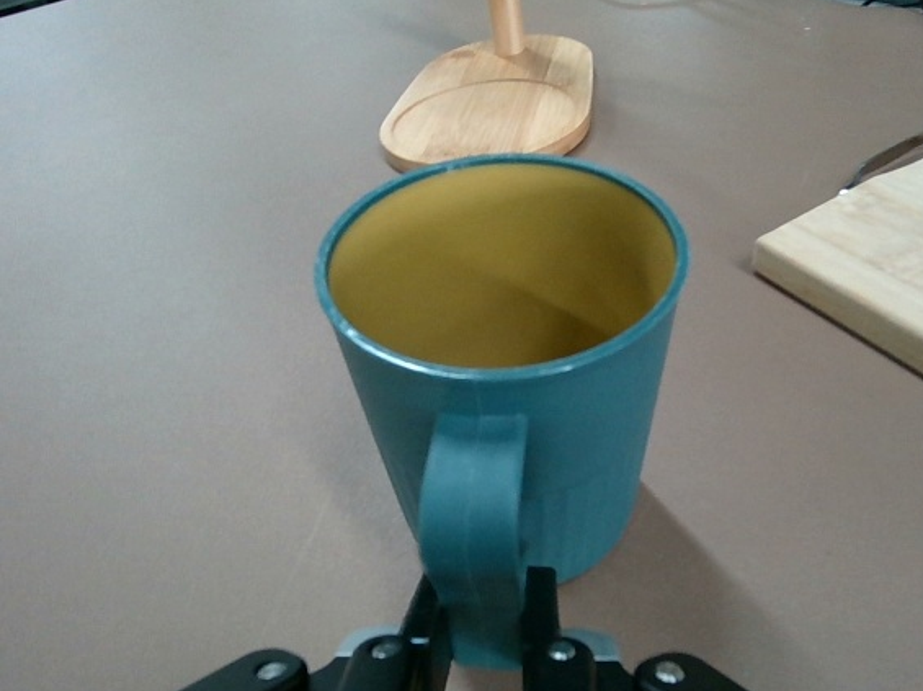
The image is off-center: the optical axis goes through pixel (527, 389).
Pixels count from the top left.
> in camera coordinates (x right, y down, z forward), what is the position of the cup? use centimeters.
-0.9, -2.9, 19.1
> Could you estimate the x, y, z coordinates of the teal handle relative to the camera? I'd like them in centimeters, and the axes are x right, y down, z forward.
-0.9, 1.1, 11.6
